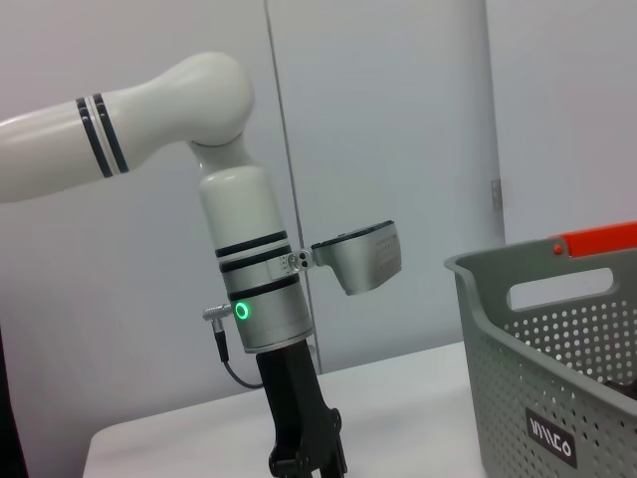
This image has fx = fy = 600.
Input: What's the distance to the spot at pixel (498, 449) from the camera position, in inches? Format: JSON
Output: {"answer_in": 19.1}
Input: The spot at pixel (498, 449) from the spot at pixel (557, 411), distance, in inches? Format: JSON
Output: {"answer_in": 4.8}
Input: Relative to the camera, is the spot at pixel (218, 61) farther off than the spot at pixel (338, 192)? Format: JSON
Output: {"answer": false}
Input: Is the spot at pixel (15, 60) located more distant from the camera compared to the spot at pixel (557, 411)? Format: JSON
Output: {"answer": true}
Input: Now determine: the spot at pixel (455, 420) or the spot at pixel (516, 154), which is farther from the camera? Format: JSON
Output: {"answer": "spot at pixel (516, 154)"}
